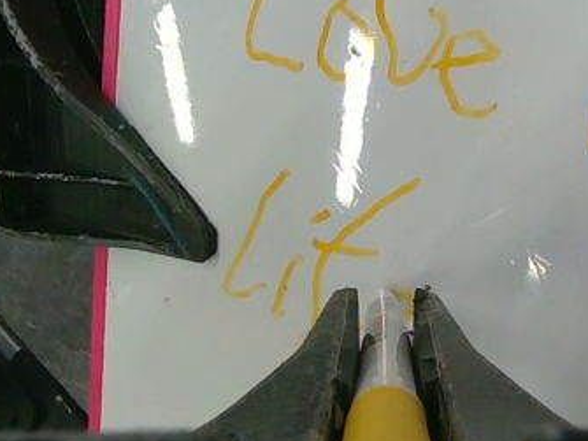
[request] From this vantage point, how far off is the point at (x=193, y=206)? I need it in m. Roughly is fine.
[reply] 0.25 m
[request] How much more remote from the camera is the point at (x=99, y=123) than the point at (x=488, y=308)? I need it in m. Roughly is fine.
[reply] 0.05 m
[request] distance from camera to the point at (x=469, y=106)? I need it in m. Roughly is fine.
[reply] 0.19 m
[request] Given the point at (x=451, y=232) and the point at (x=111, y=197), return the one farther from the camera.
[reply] the point at (x=111, y=197)
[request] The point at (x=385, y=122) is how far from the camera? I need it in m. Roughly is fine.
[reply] 0.20 m
